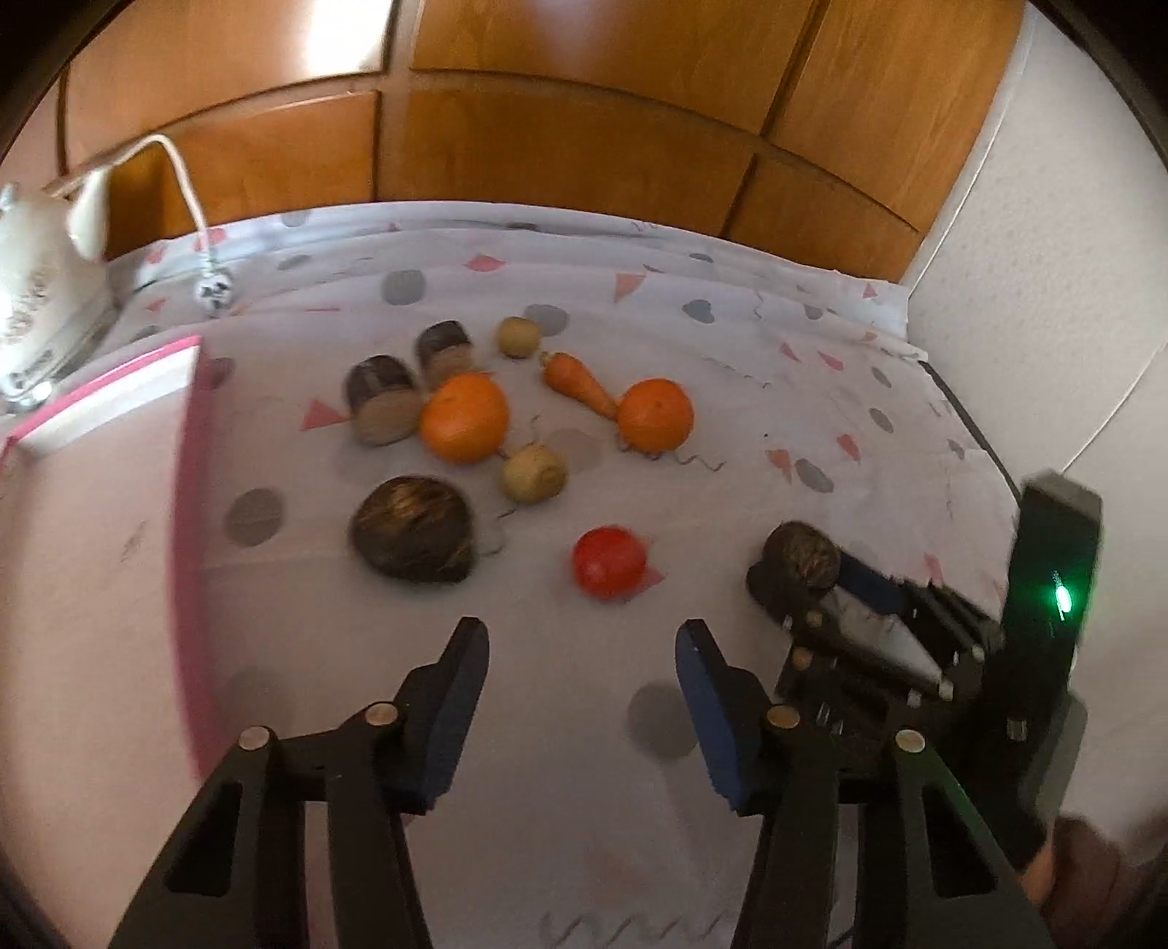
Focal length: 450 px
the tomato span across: 3.0 centimeters.
